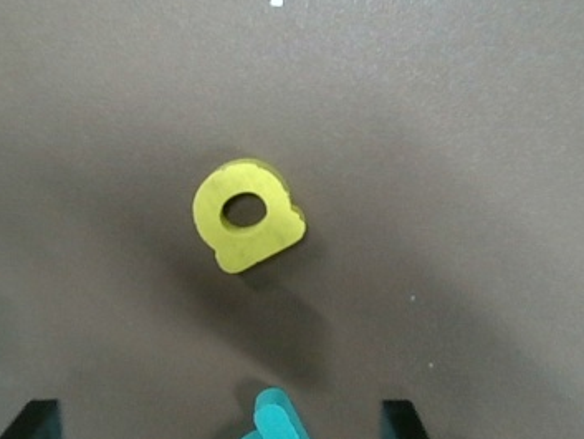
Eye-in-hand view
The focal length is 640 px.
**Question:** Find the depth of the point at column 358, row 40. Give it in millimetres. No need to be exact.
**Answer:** The depth is 154 mm.

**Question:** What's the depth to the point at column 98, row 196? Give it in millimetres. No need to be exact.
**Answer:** The camera is 164 mm from the point at column 98, row 196.

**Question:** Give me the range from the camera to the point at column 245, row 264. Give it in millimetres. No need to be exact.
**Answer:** It's 160 mm away.

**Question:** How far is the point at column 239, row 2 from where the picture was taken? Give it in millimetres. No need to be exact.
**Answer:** That's 152 mm.

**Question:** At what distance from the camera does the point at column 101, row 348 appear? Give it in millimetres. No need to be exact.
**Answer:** Roughly 174 mm from the viewpoint.

